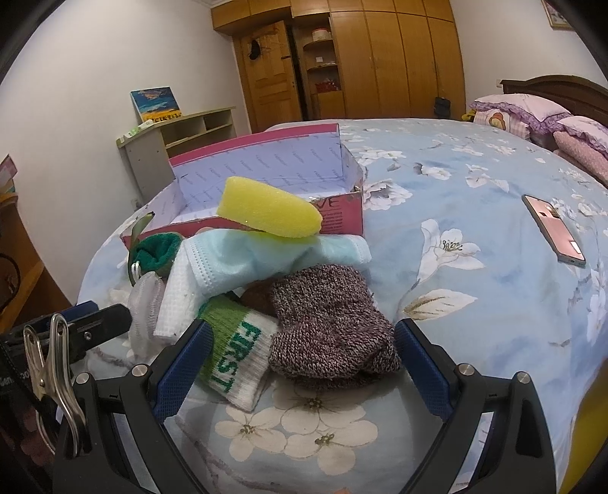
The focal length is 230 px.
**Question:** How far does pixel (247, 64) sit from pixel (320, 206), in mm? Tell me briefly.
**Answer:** Roughly 3719 mm in a straight line.

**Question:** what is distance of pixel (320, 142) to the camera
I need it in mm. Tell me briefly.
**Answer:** Roughly 300 mm from the viewpoint.

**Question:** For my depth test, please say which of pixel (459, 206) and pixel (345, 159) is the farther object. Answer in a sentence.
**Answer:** Pixel (345, 159), it's more distant.

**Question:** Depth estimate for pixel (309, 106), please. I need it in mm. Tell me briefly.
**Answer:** Somewhere near 2829 mm.

